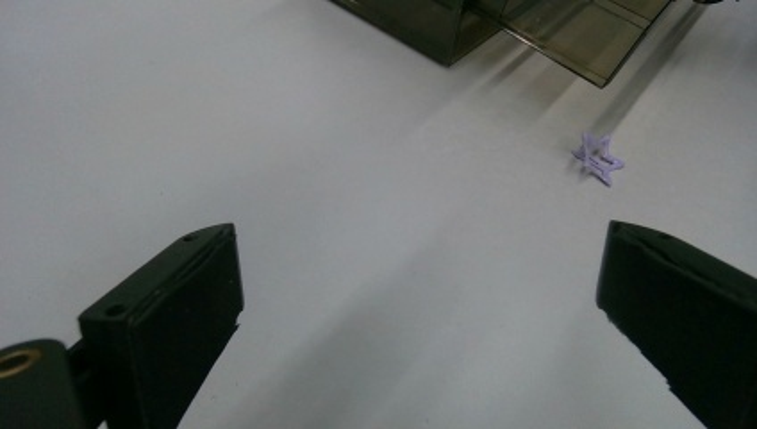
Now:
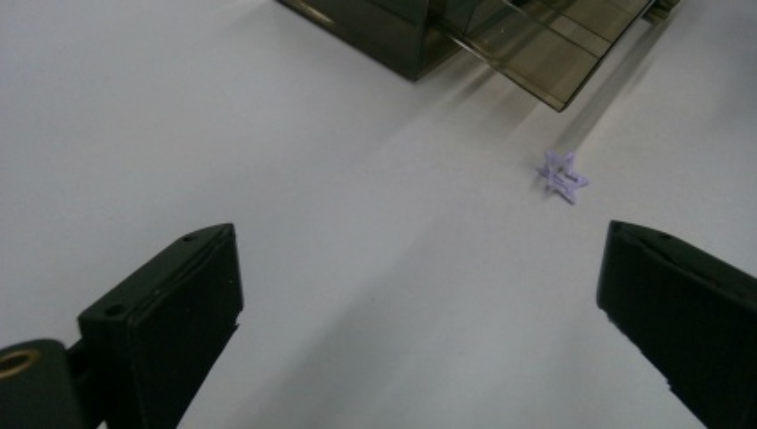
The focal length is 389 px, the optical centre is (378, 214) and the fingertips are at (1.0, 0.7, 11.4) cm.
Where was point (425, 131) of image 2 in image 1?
[458, 115]
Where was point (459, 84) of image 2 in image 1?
[493, 69]
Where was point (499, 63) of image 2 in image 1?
[538, 42]
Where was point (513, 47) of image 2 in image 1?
[552, 26]
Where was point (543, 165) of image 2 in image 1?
[578, 147]
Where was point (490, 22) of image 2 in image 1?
[528, 3]
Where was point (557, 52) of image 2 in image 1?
[596, 27]
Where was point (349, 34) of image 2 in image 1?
[382, 21]
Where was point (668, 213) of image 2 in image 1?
[707, 197]
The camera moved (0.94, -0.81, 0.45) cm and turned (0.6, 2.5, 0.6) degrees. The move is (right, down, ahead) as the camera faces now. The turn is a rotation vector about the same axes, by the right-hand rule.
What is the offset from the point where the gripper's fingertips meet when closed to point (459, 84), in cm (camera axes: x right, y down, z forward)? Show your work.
Same point in image 1: (493, 69)
Lens distortion: small
Without the rotation = (493, 69) rotated by (-0.6, -2.5, -0.6) degrees = (473, 74)
Disparity in x = 473 - 459 = 14 px
Pixels from centre = 473 - 378 = 95 px
Depth = (focal length * move right - pixels from centre * move ahead) / disparity = (389 * 0.94 - 95 * 0.45) / 14 = (365.66 - 42.75) / 14 = 322.91 / 14 = 23.1 cm
Right of the camera = (x - centre x) * depth / focal length = (459 - 378) * 23.1 / 389 = 4.8 cm
Down from the camera = (y - centre y) * depth / focal length = (84 - 214) * 23.1 / 389 = -7.7 cm
Offset = (right, down, depth) - fingertips = (4.8, -7.7, 23.1) - (1.0, 0.7, 11.4) = (3.8, -8.4, 11.7) cm
If I closed now, would that point be between the fingertips? no
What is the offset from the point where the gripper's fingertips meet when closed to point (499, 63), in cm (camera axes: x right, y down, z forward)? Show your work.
Same point in image 1: (538, 42)
Lens distortion: small, but the point shifts too little to triangulate reliably
Depth by eye ~ 19.7 cm
Right of the camera = (x - centre x) * depth / focal length = (499 - 378) * 19.7 / 389 = 6.1 cm
Down from the camera = (y - centre y) * depth / focal length = (63 - 214) * 19.7 / 389 = -7.6 cm
Offset = (right, down, depth) - fingertips = (6.1, -7.6, 19.7) - (1.0, 0.7, 11.4) = (5.1, -8.3, 8.3) cm
If I closed now, would that point be between the fingertips? no
